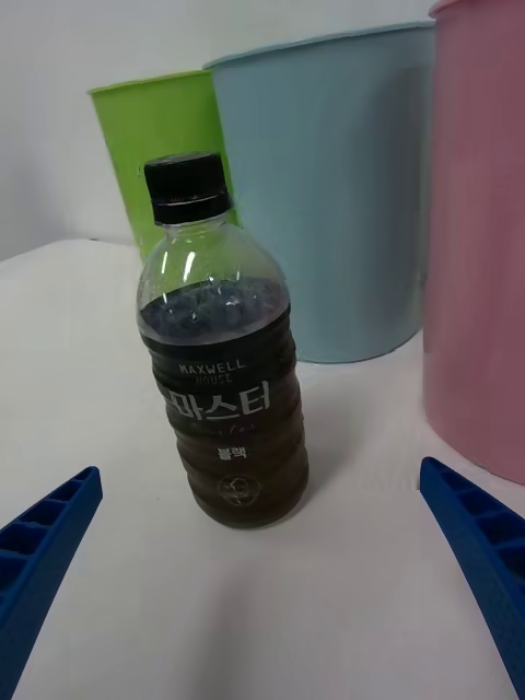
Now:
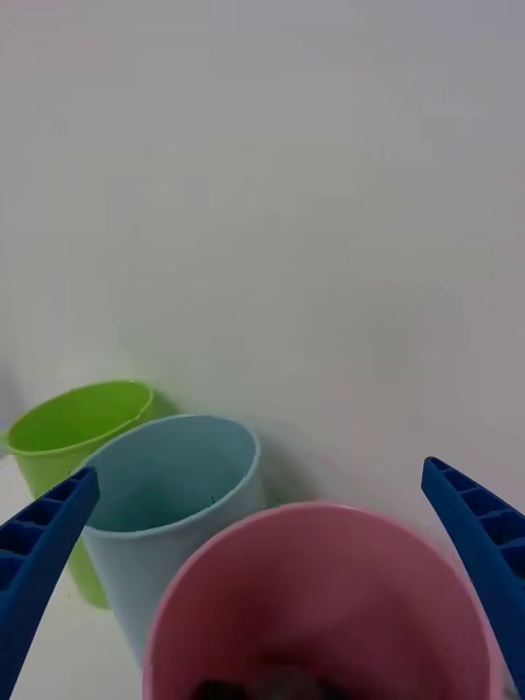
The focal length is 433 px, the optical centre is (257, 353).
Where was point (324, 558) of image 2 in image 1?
out of view
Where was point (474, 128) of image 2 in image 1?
out of view
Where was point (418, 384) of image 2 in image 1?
out of view
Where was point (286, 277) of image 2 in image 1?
out of view
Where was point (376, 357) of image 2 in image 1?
out of view
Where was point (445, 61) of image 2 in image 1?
out of view
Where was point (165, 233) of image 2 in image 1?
out of view
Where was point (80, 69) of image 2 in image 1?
out of view
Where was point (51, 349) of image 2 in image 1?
[93, 85]
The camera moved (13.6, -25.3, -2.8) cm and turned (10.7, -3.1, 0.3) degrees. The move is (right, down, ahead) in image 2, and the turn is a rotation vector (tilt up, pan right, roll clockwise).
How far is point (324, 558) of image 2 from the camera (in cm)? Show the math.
In image 1: out of view, so can't triangulate
Estimated depth ≈ 29.4 cm
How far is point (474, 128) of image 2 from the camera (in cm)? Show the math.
In image 1: out of view, so can't triangulate
Estimated depth ≈ 23.0 cm
